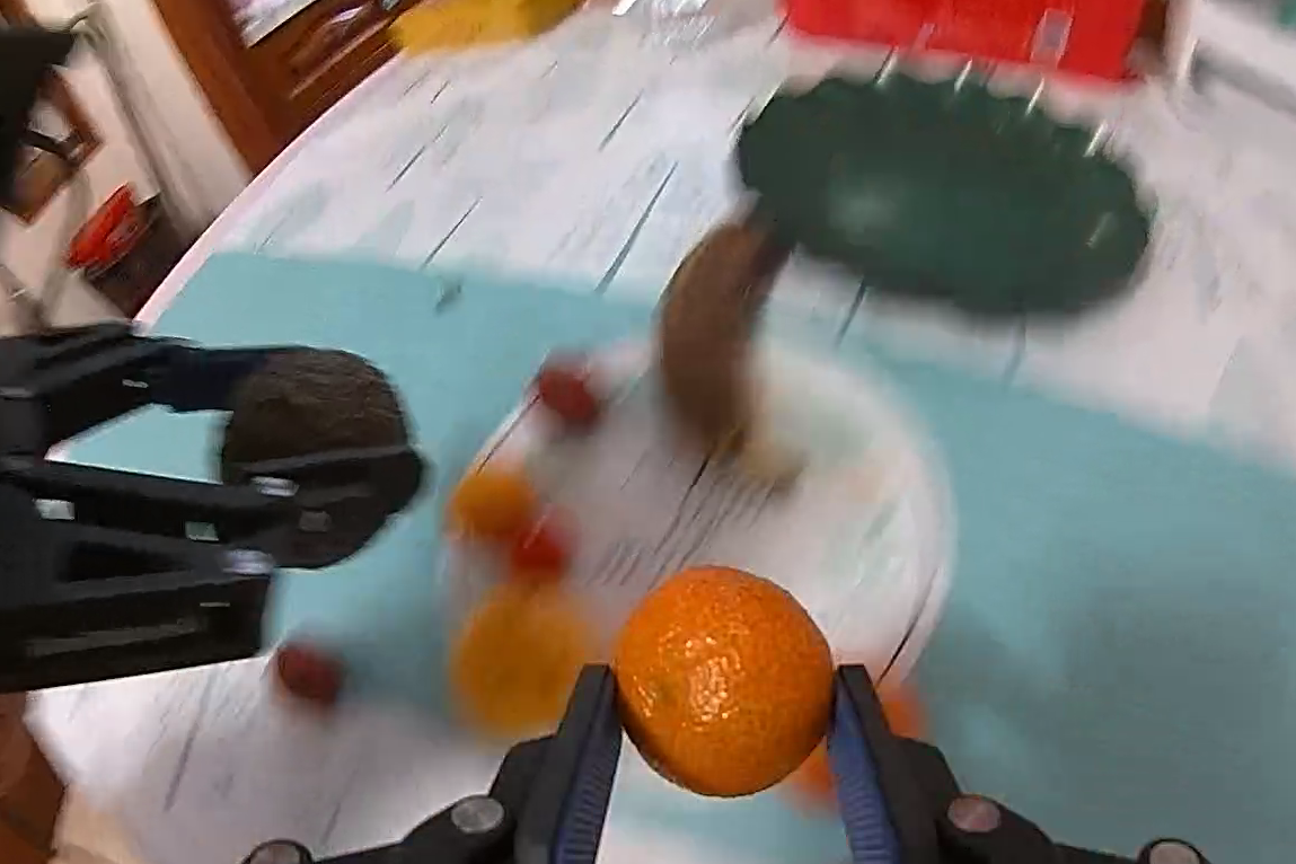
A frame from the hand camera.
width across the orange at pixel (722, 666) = 35 millimeters
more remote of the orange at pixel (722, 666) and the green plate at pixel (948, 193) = The green plate
